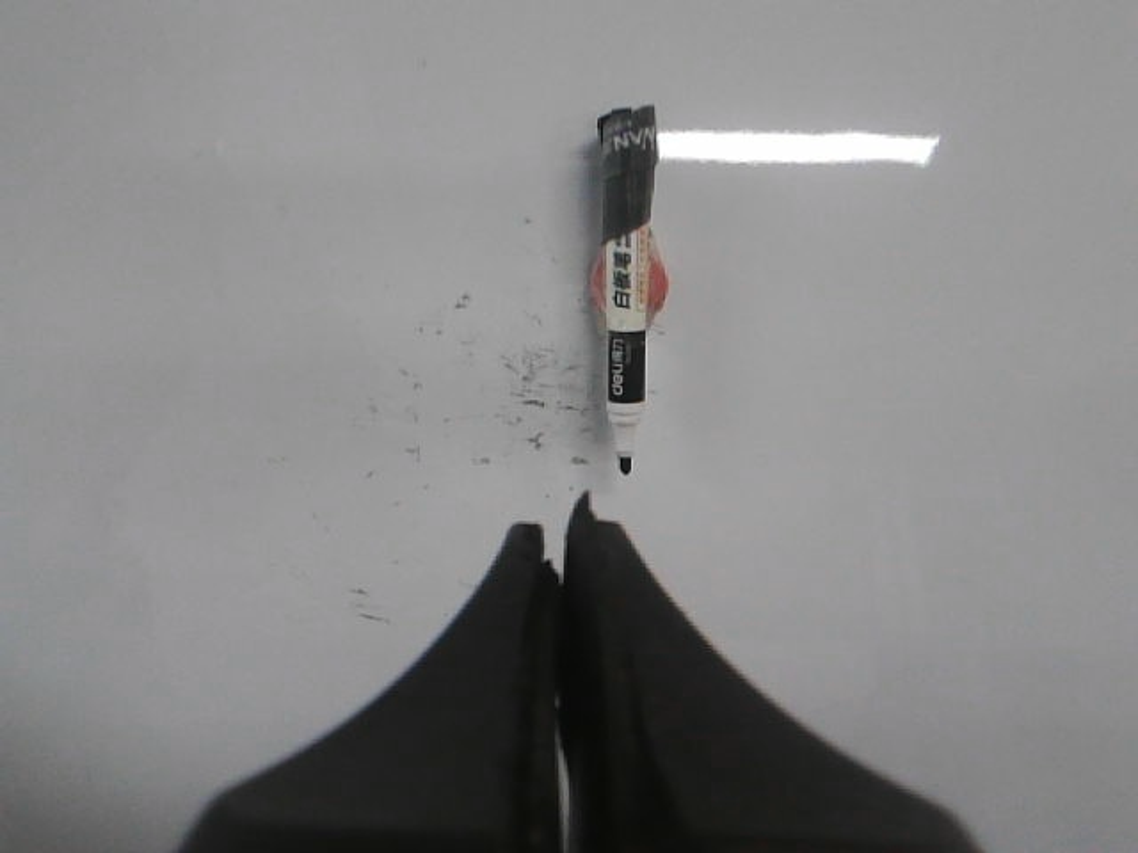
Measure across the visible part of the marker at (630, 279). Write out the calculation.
True size: about 13.3 cm
Edges: (630, 109), (630, 471)
Size in pixels = 471 - 109 = 362 px
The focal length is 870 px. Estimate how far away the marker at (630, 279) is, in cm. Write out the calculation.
Depth = focal length * true size / size in pixels = 870 * 13.3 / 362 = 32.0 cm
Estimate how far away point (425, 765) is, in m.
0.063
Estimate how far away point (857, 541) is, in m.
0.368
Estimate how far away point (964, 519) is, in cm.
36.5
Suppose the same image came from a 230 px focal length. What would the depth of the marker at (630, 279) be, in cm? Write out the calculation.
Depth = focal length * true size / size in pixels = 230 * 13.3 / 362 = 8.5 cm
